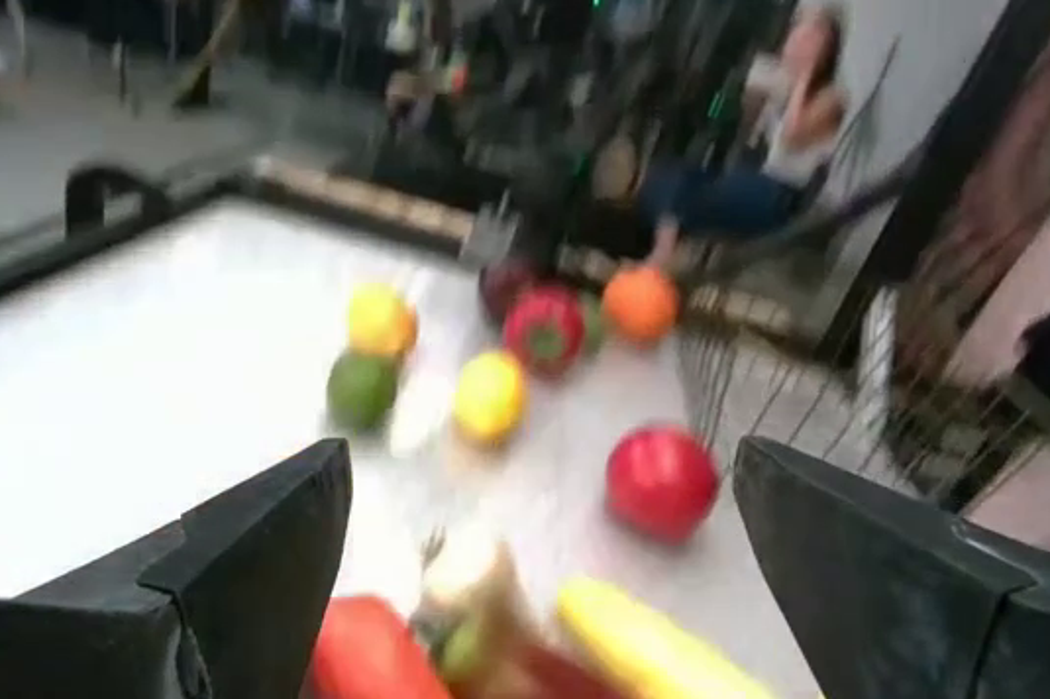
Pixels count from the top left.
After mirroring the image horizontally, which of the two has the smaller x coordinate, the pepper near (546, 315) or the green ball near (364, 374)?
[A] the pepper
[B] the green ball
A

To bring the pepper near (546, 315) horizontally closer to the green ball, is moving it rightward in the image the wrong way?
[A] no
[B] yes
B

